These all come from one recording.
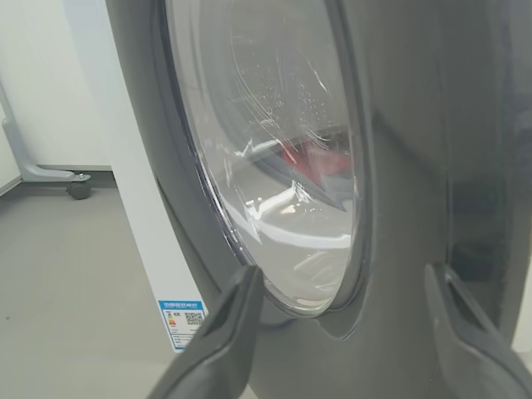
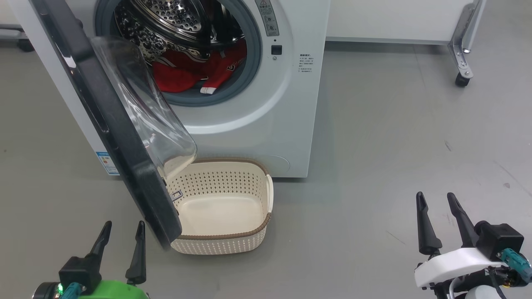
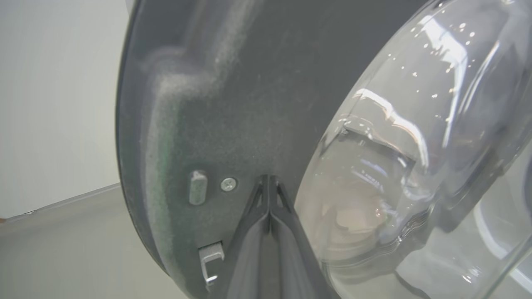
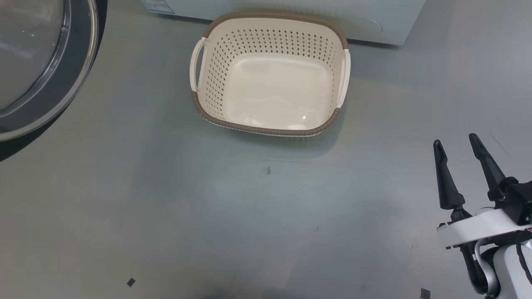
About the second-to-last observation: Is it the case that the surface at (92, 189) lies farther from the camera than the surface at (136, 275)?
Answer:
yes
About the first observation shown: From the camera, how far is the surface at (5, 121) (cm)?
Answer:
125.3 centimeters
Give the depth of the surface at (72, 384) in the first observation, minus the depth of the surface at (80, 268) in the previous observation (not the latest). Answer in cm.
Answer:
21.0 centimeters
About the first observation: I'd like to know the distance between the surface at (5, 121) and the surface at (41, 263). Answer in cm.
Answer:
45.5 centimeters
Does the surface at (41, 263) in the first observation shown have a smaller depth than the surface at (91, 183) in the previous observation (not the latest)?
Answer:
no
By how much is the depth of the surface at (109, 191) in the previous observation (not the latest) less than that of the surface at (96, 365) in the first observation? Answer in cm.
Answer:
11.6 centimeters
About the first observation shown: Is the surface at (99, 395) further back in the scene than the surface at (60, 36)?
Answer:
no
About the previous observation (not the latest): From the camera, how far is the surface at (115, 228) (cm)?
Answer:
57.6 centimeters
